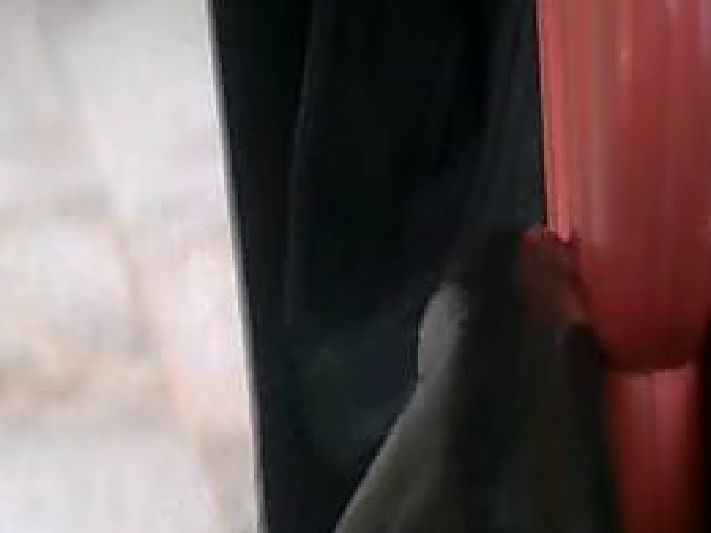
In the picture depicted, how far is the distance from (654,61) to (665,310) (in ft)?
0.052

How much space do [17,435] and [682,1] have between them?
934 millimetres

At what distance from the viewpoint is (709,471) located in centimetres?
6.7

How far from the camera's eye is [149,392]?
0.938 meters

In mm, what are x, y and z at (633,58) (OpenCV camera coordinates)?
(16, -12, 62)

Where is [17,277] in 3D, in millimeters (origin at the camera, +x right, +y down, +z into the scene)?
(-291, 11, 1017)

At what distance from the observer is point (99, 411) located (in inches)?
36.84

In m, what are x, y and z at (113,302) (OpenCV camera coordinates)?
(-0.204, 0.032, 0.989)

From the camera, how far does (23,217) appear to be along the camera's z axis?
105.1 cm

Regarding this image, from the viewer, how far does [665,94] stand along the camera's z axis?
0.062 meters

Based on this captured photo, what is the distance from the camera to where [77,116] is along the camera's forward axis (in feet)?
3.619

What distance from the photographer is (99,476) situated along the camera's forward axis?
905 millimetres

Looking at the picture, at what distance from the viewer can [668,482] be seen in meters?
0.068

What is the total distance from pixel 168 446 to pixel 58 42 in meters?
0.463

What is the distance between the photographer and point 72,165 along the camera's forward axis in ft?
3.520
